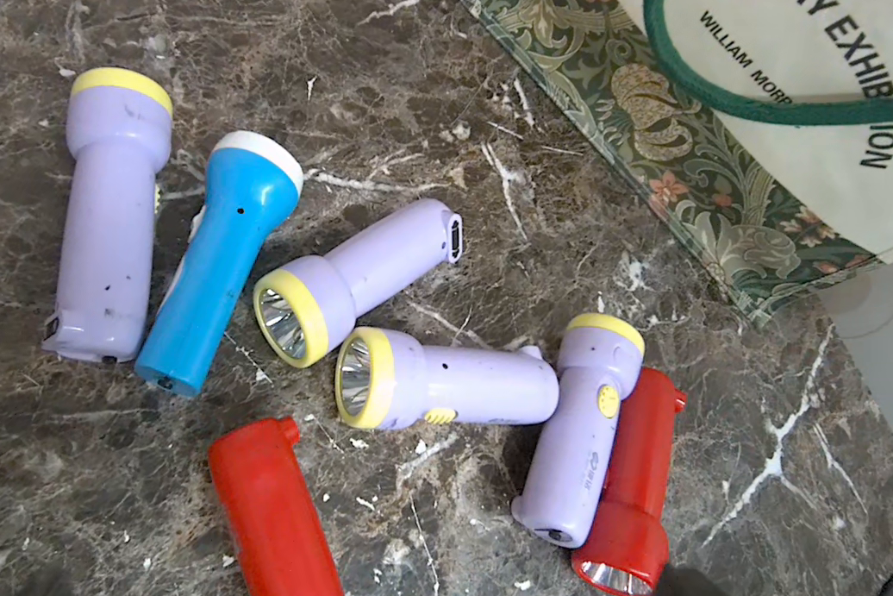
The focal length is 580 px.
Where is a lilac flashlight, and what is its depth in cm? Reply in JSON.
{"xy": [315, 295], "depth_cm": 26.3}
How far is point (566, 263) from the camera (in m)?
0.399
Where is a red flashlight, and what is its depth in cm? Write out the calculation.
Position in the image: (621, 561)
Edge pixels: (608, 592), (676, 389)
Size in the image = √((676 - 608)² + (592 - 389)²) = 214 px
True size ≈ 11.6 cm
Depth = focal length × true size / size in the image = 580 × 11.6 / 214 = 31.4 cm
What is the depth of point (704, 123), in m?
0.386
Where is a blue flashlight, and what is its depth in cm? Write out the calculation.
Position in the image: (252, 173)
Edge pixels: (177, 393), (268, 138)
Size in the image = √((268 - 177)² + (393 - 138)²) = 271 px
True size ≈ 11.7 cm
Depth = focal length × true size / size in the image = 580 × 11.7 / 271 = 25.0 cm
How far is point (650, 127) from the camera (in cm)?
41.9
